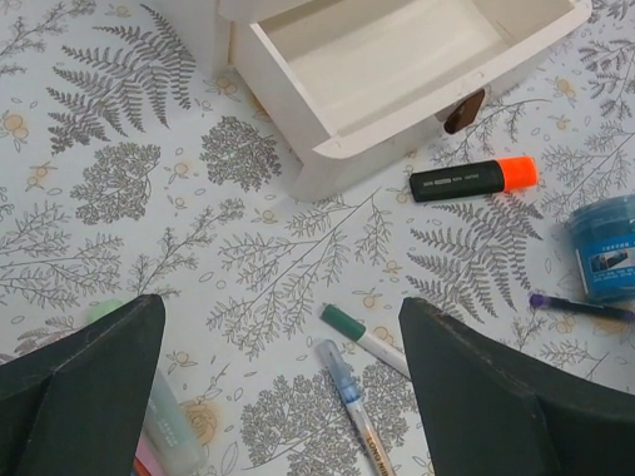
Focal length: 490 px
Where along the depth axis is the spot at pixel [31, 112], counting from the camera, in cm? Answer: It's 34.0 centimeters away.
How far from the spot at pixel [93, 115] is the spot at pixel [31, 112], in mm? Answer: That's roughly 42 millimeters.
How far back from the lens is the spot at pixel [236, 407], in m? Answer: Approximately 0.316 meters.
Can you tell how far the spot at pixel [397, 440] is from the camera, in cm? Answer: It's roughly 33.6 centimeters from the lens.
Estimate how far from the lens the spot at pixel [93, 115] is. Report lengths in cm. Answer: The camera is 35.1 centimeters from the spot at pixel [93, 115].
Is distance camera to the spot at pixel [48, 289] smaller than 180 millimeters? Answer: no
